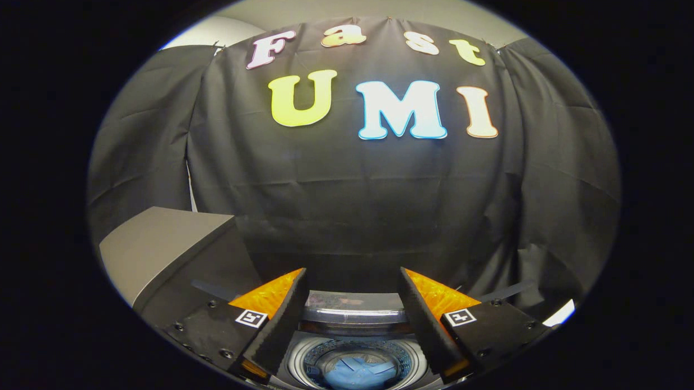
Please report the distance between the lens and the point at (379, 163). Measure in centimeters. The depth is 70.3cm.
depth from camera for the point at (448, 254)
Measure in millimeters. The depth is 758mm.
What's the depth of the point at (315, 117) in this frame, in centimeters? It's roughly 70.2cm from the lens.
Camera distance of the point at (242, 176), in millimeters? Its depth is about 759mm.
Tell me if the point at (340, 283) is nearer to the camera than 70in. Yep
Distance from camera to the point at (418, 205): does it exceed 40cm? Yep
